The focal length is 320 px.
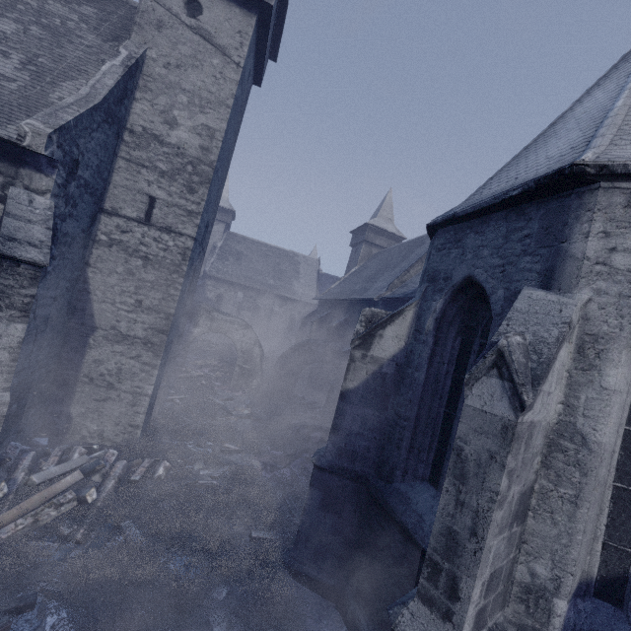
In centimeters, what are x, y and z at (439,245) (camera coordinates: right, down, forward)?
(237, -133, 605)

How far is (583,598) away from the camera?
3.52 metres

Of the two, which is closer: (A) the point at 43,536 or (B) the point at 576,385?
(B) the point at 576,385

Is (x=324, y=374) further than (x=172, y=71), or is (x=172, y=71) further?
(x=324, y=374)

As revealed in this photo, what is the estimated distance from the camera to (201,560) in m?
5.77

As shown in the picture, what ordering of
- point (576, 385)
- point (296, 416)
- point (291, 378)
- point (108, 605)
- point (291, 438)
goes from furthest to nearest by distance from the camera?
point (291, 378), point (296, 416), point (291, 438), point (108, 605), point (576, 385)

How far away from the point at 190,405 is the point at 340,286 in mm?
17629

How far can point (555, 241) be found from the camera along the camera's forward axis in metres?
3.98

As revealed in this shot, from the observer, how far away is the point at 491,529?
2.96 meters

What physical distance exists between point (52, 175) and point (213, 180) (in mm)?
4271

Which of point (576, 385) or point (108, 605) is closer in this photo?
point (576, 385)

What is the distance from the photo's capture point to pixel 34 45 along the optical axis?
767cm

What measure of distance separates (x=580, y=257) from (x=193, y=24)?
11.6m

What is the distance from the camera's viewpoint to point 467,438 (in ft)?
10.6

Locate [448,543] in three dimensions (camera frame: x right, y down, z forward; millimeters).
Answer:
(1323, 2278, 3148)

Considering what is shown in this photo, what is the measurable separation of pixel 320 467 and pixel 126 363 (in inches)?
258

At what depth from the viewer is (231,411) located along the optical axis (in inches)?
566

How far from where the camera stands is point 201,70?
9.28 meters

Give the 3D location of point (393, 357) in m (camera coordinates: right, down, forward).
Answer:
(1.55, 0.83, 6.26)

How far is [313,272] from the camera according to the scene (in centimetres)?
4094

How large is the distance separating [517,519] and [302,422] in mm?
11912

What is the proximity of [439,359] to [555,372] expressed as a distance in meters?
2.33

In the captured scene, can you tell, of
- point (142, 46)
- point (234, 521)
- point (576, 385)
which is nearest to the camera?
point (576, 385)
